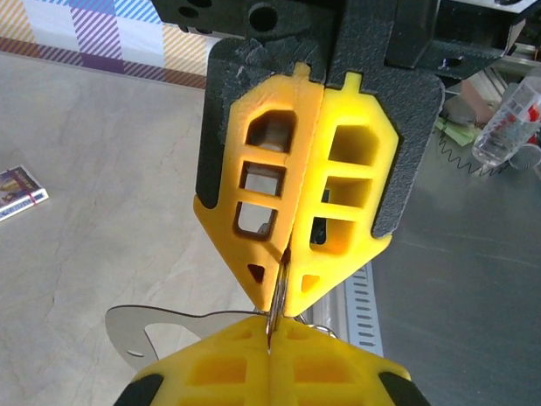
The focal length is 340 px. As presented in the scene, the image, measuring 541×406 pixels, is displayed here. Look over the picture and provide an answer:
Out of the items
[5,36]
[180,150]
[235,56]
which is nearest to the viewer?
[235,56]

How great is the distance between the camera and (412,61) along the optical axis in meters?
0.073

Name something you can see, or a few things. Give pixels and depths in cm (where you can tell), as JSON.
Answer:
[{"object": "small patterned card", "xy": [13, 192], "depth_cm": 42.3}, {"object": "thin wire keyring", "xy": [279, 289]}]

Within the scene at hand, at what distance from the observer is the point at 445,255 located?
1.654ft

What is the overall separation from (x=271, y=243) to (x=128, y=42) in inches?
29.55

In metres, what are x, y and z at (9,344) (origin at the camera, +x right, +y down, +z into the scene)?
(-0.260, 0.140, 0.333)

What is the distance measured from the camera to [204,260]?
1.418 ft

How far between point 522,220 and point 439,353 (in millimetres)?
327

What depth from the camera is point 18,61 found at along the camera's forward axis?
63.0cm

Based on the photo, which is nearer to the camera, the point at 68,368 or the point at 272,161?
the point at 272,161

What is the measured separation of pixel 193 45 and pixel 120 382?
1.997 feet

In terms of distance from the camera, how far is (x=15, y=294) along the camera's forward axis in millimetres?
364

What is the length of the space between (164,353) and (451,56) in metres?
0.362

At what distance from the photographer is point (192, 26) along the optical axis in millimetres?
97

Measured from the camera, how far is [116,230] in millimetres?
437

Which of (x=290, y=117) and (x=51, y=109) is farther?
(x=51, y=109)

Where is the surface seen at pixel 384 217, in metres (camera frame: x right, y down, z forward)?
(0.028, 0.004, 0.085)

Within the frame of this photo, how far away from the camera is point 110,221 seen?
1.457 feet
